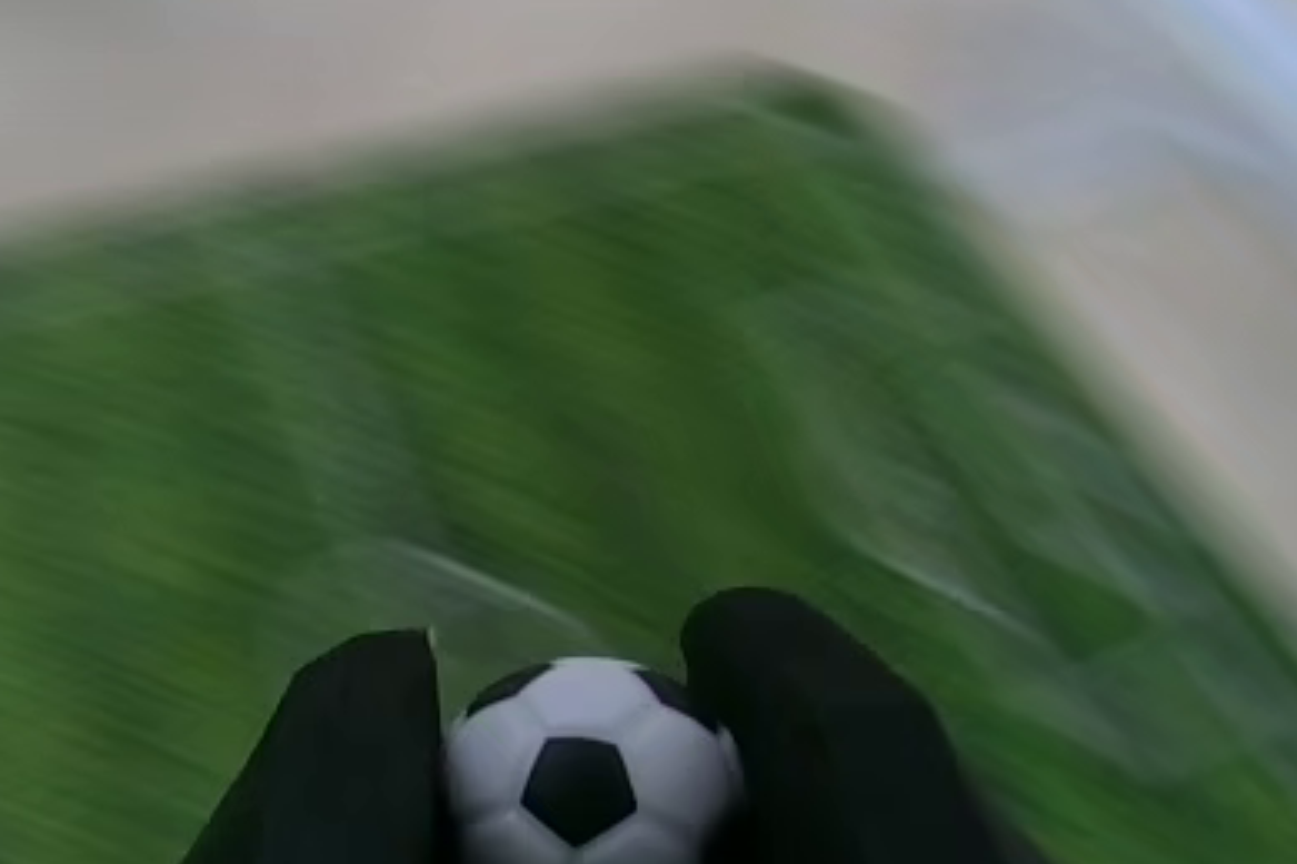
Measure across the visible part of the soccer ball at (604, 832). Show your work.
Physical span ≈ 1.7 cm
Endpoints: (455, 832), (731, 832)
Span in pixels = 731 - 455 = 276 px
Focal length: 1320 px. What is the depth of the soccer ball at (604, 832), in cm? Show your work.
Depth = focal length · physical span / span in pixels = 1320 · 1.7 / 276 = 8.1 cm
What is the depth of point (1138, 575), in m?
0.212
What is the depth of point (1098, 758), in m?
0.192
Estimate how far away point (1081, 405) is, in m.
0.234
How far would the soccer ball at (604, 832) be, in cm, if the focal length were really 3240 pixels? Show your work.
Depth = focal length · physical span / span in pixels = 3240 · 1.7 / 276 = 20.0 cm
